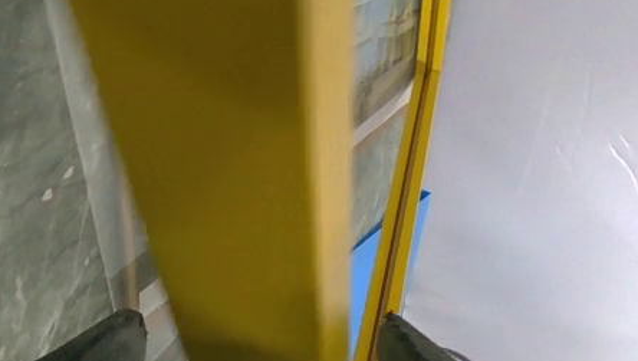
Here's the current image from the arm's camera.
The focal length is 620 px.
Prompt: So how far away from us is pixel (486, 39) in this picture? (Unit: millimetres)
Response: Roughly 697 millimetres from the viewpoint.

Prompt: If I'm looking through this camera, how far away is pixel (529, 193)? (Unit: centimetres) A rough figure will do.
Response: 73 centimetres from the camera.

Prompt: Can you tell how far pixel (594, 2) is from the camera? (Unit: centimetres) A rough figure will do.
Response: Looks like 65 centimetres.

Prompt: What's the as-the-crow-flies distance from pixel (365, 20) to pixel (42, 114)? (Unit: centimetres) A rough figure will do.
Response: Straight line: 26 centimetres.

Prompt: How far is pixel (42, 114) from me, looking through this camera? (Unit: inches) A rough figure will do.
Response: Somewhere near 7 inches.

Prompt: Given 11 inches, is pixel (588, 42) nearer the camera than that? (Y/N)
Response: N

